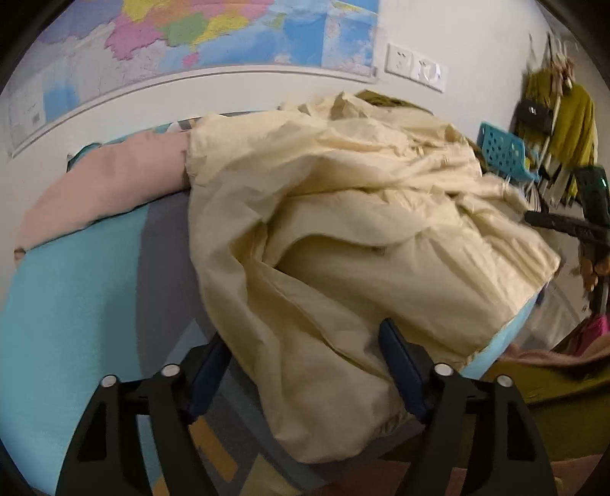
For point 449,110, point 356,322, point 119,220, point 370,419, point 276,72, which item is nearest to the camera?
point 370,419

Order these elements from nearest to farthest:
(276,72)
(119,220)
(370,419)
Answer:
1. (370,419)
2. (119,220)
3. (276,72)

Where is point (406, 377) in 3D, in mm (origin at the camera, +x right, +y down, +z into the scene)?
(39, 44, 78)

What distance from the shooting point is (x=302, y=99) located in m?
0.427

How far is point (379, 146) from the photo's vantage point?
253 mm

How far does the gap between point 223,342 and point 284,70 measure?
0.510 meters

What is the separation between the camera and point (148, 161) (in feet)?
0.686

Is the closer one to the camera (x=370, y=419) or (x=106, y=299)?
(x=370, y=419)

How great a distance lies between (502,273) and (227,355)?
223mm

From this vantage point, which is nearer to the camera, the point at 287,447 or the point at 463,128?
the point at 287,447

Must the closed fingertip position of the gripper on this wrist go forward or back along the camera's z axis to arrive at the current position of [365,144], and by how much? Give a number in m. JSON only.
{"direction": "forward", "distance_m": 0.112}

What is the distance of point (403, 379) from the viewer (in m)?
0.080

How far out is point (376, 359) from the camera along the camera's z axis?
101mm

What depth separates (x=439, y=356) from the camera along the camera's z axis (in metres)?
0.116

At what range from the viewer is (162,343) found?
114mm

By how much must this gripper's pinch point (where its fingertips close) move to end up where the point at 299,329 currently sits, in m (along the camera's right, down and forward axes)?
(-0.003, -0.003, -0.019)

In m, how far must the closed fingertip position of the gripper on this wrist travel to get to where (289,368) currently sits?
0.033

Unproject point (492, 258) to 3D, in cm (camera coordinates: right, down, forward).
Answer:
(17.4, -0.5, 16.9)

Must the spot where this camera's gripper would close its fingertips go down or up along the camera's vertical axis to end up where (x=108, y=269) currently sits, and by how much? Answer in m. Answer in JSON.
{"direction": "up", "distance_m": 0.030}

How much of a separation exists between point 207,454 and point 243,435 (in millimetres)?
22

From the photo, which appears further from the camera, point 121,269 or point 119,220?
point 119,220

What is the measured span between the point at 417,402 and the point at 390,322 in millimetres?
45

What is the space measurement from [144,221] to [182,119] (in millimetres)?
312

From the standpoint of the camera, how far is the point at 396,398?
0.087m

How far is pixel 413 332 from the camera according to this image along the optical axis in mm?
123

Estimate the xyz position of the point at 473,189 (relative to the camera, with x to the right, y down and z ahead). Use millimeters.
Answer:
(243, -108, 265)

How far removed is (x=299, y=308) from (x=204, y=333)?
0.191ft
